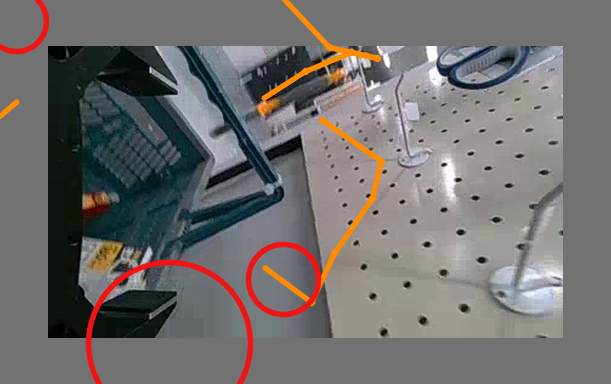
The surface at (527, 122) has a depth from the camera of 10.8 inches.
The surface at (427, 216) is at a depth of 9.6 inches.
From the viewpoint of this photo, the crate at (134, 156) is 13.8 inches away.
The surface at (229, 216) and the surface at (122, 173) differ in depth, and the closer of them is the surface at (229, 216).
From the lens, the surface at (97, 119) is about 12.4 inches away.
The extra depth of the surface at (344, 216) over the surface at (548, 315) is 5.3 inches.
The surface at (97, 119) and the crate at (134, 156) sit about 2.3 inches from each other.
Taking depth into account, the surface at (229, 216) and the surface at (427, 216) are 7.1 inches apart.
